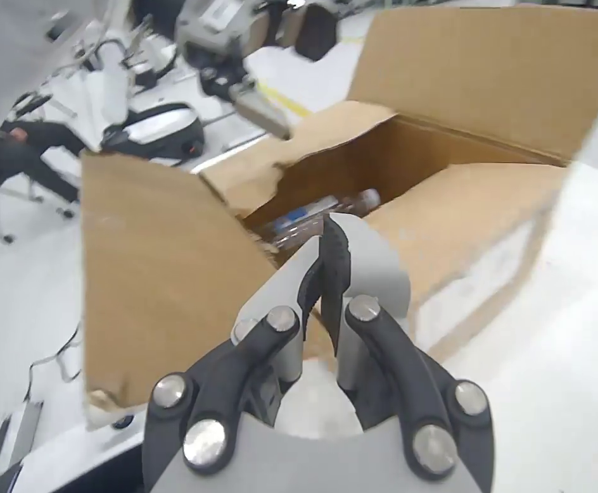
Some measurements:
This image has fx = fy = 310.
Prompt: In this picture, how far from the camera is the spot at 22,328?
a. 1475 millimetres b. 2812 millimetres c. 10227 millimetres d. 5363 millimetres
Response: a

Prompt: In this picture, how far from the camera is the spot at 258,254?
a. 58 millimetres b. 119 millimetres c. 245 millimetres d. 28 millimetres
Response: c

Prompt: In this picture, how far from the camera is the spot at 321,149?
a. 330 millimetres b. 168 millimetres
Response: a

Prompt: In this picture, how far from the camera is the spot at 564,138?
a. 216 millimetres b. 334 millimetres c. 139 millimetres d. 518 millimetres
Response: a

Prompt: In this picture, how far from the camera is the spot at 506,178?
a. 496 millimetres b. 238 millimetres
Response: b

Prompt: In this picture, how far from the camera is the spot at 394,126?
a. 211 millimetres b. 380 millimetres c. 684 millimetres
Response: b

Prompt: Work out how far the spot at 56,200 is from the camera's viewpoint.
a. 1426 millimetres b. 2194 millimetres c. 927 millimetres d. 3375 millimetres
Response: b

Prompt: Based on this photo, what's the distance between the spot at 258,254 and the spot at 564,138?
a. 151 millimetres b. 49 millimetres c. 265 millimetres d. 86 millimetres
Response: c

